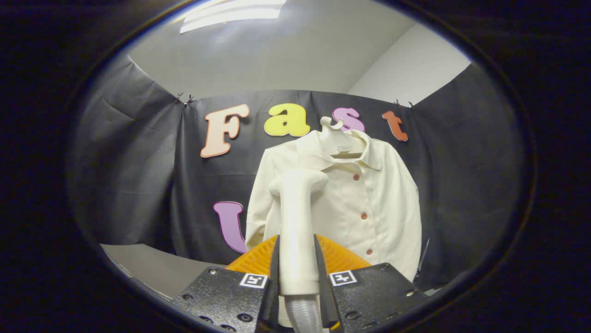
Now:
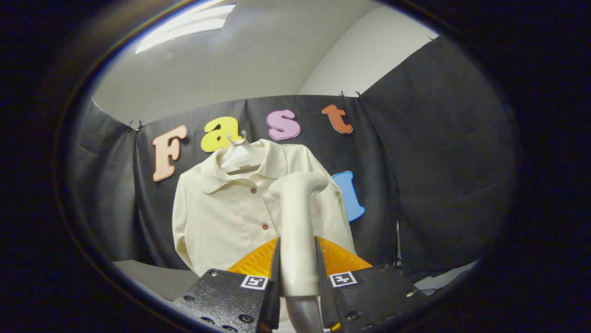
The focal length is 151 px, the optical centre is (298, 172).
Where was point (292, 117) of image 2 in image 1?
[357, 116]
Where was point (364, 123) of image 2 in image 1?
[417, 134]
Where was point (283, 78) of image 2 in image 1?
[335, 78]
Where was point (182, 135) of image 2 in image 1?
[243, 114]
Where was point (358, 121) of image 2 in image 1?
[411, 131]
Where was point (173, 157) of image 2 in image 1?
[231, 135]
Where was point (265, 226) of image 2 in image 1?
[364, 216]
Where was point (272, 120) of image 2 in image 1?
[338, 116]
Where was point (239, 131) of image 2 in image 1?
[307, 120]
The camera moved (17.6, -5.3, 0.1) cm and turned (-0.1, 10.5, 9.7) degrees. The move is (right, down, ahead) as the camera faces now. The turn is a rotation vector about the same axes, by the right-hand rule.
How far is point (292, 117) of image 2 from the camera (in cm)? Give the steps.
Same point in image 1: (357, 116)
Lens distortion: too large to triangulate
Depth: about 91.1 cm
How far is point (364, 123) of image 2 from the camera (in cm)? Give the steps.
Same point in image 1: (417, 134)
Lens distortion: too large to triangulate
Depth: about 98.7 cm
